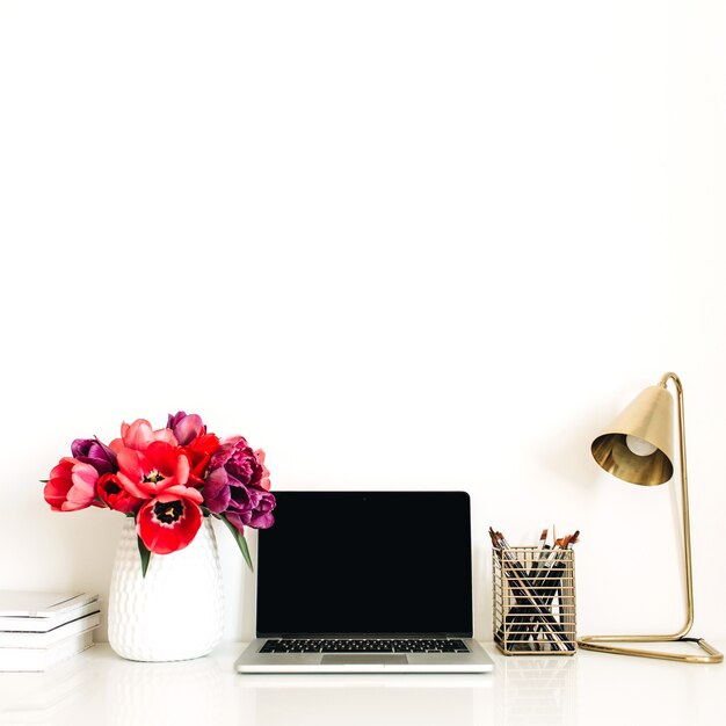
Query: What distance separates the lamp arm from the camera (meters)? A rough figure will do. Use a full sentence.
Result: From the look of it, the lamp arm is 1.8 m from the camera.
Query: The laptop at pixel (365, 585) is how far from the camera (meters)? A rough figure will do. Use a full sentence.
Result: The camera sees the laptop at pixel (365, 585) at a depth of 1.7 m.
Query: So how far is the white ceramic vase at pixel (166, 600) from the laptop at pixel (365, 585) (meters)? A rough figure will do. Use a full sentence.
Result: Between the white ceramic vase at pixel (166, 600) and the laptop at pixel (365, 585), the distance is 0.3 m.
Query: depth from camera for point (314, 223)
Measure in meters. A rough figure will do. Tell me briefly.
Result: Point (314, 223) is at a depth of 1.9 m.
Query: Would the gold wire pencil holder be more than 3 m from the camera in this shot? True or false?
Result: False.
